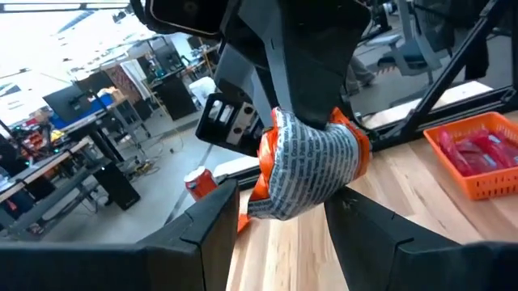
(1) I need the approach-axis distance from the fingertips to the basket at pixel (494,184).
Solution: approx. 229 millimeters
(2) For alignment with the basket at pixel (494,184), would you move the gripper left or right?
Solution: right
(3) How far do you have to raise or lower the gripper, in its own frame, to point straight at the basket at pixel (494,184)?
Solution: 118 millimeters down
